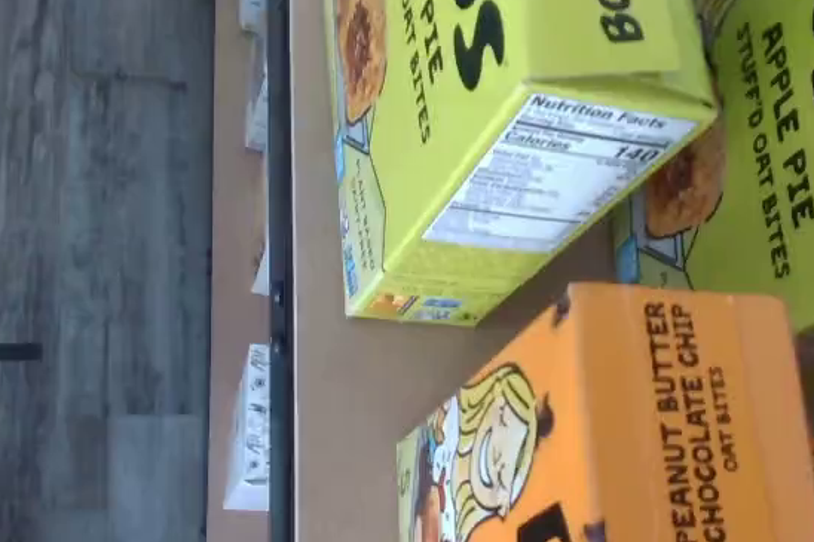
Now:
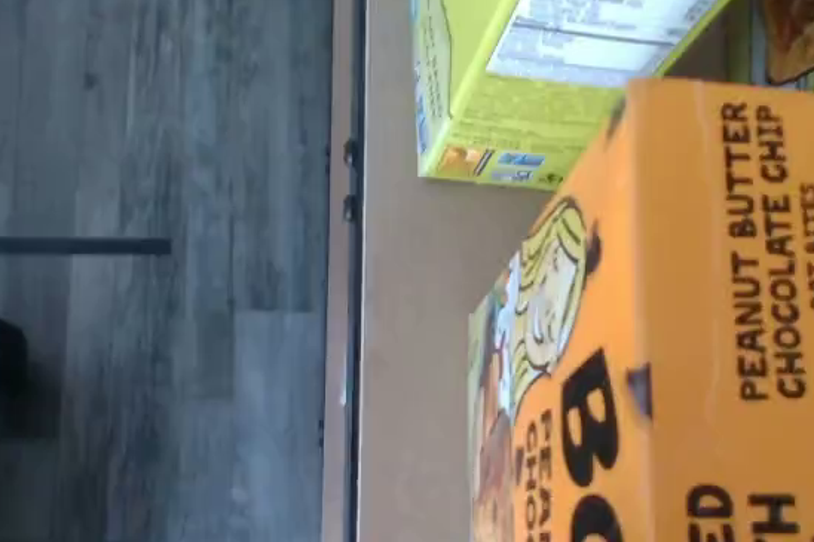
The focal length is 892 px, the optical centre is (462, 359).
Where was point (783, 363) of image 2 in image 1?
[707, 514]
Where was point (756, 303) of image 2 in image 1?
[682, 466]
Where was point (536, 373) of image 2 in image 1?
[486, 513]
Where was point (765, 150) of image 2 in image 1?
[680, 340]
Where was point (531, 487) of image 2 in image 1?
out of view
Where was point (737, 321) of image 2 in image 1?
[669, 481]
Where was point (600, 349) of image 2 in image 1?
[557, 504]
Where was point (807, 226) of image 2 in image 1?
[716, 401]
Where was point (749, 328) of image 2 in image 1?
[678, 487]
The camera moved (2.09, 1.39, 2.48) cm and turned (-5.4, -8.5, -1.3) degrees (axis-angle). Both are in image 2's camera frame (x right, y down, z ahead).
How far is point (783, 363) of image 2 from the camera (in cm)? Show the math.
In image 1: (707, 514)
Lens distortion: small
Corrected for the turn = (707, 514) rotated by (5.4, 8.5, 1.3) degrees = (850, 442)
Disparity in y = 442 - 363 = 79 px
Pixels from centre = 442 - 359 = 83 px
Depth = (focal length * move down - pixels from centre * move ahead) / disparity = (892 * 1.39 - 83 * 2.48) / 79 = (1239.88 - 205.84) / 79 = 1034.04 / 79 = 13.1 cm
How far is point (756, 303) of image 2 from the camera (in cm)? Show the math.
In image 1: (682, 466)
Lens distortion: small
Corrected for the turn = (682, 466) rotated by (5.4, 8.5, 1.3) degrees = (825, 391)
Disparity in y = 391 - 303 = 88 px
Pixels from centre = 391 - 359 = 32 px
Depth = (focal length * move down - pixels from centre * move ahead) / disparity = (892 * 1.39 - 32 * 2.48) / 88 = (1239.88 - 79.36) / 88 = 1160.52 / 88 = 13.2 cm
